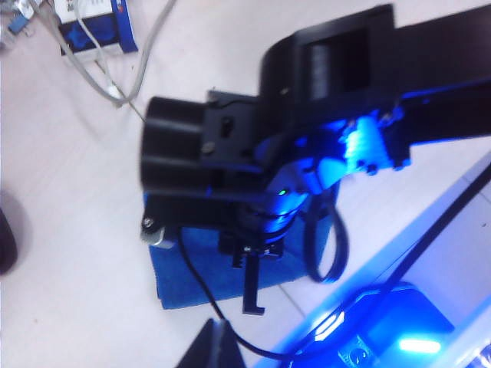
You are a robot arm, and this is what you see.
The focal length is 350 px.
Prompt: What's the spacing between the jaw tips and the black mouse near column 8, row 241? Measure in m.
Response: 0.396m.

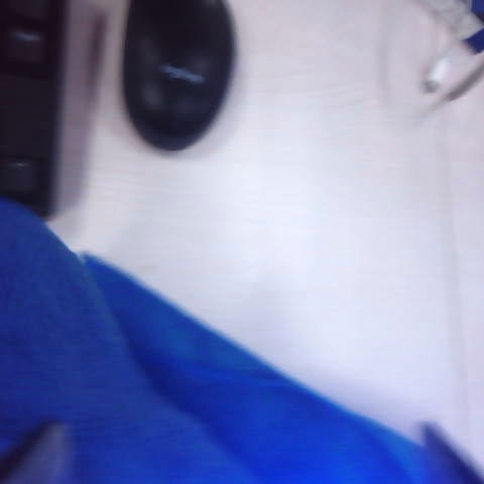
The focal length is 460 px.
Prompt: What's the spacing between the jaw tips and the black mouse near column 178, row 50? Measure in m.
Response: 0.204m.

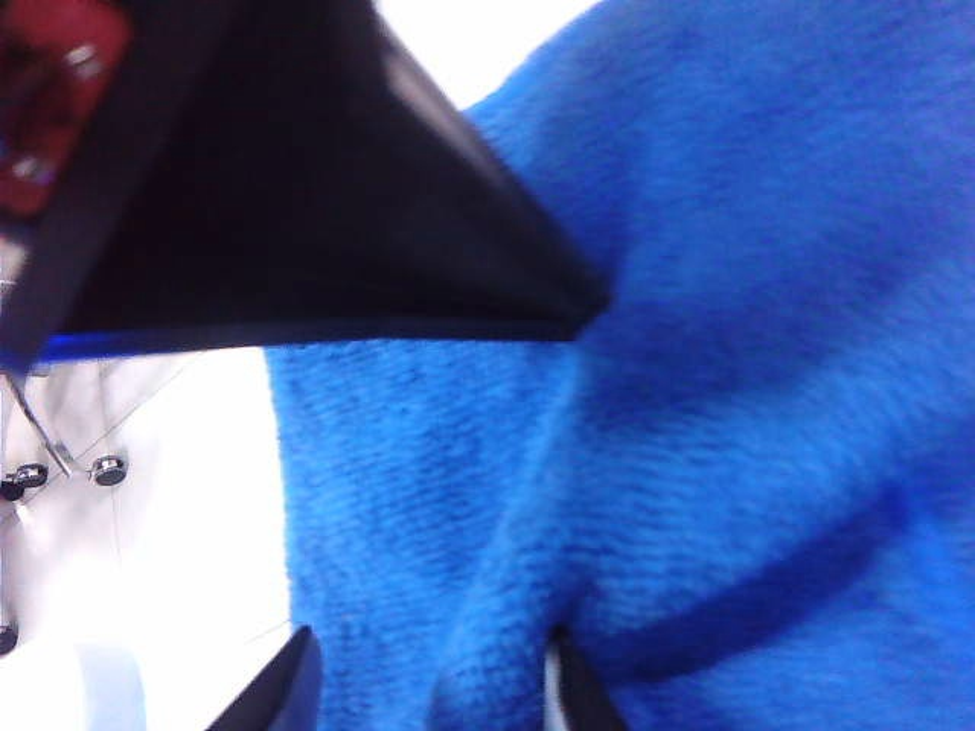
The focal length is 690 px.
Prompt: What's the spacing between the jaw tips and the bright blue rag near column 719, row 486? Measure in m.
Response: 0.045m.

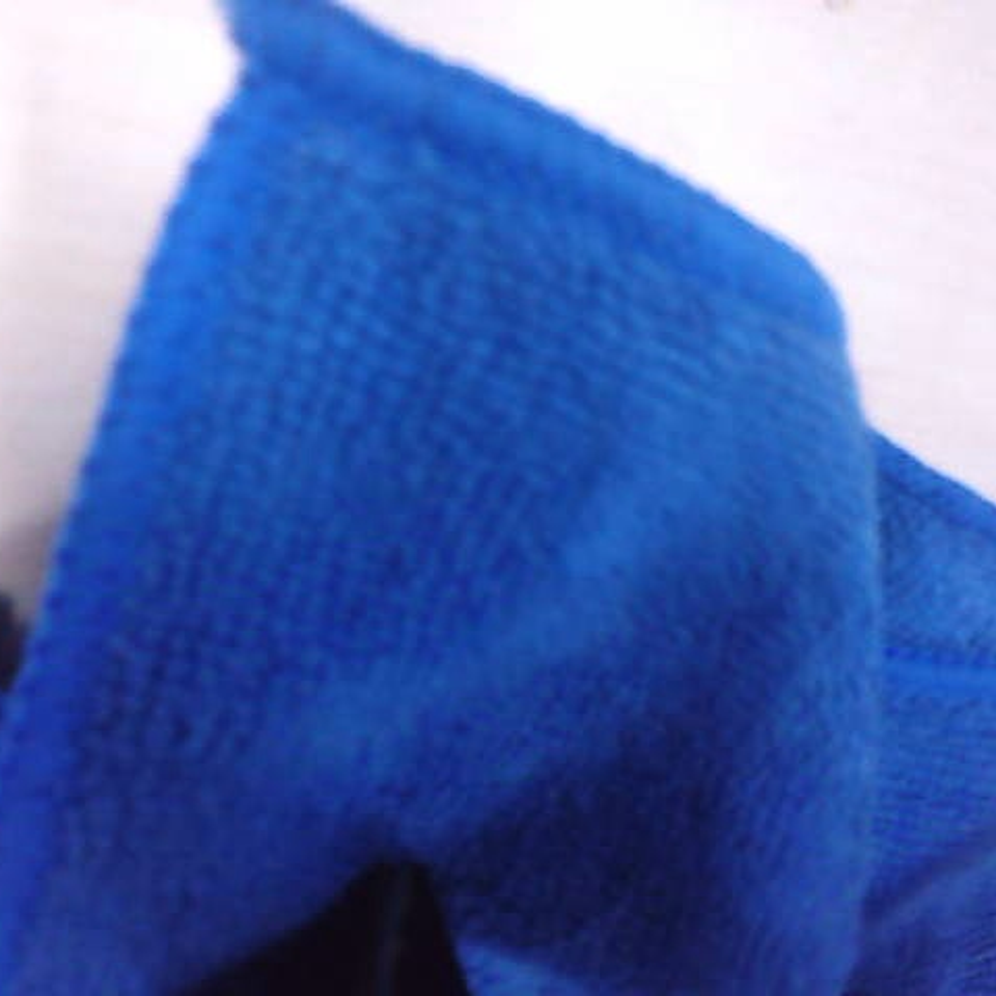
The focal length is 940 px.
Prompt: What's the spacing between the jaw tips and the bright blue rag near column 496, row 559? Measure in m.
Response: 0.035m.

